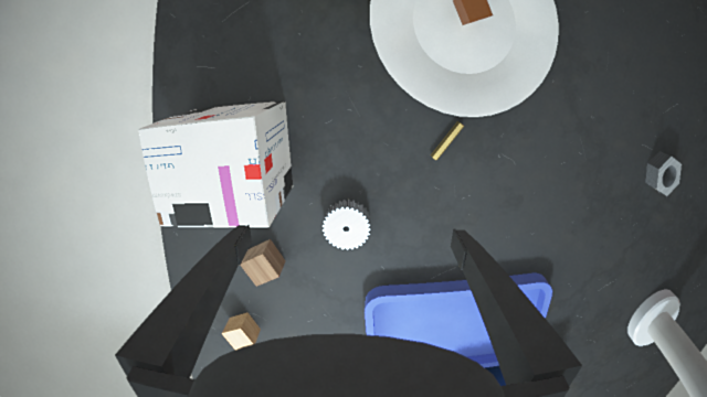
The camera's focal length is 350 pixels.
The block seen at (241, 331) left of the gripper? yes
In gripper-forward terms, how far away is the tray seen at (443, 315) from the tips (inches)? 5 in
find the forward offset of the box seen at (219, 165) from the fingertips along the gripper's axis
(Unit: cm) 6 cm
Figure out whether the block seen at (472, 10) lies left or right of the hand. right
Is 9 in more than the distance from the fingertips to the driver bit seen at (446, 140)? yes
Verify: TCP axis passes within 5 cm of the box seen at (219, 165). no
